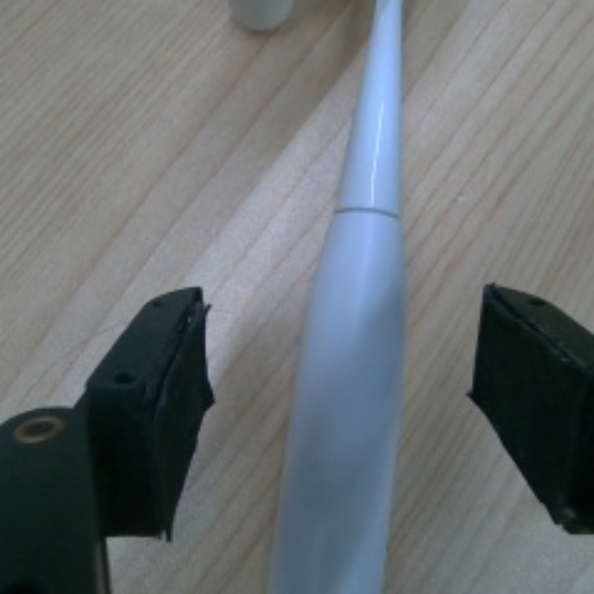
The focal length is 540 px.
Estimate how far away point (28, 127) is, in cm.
14.5
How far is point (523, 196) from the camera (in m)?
0.140
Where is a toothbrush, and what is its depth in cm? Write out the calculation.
Pixel: (340, 459)
Edge pixels: (313, 294), (404, 304)
Apparent size = √((404 - 313)² + (304 - 294)²) = 92 px
Physical size ≈ 2.2 cm
Distance from the camera = focal length × physical size / apparent size = 540 × 2.2 / 92 = 12.9 cm
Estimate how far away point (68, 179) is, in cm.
14.3
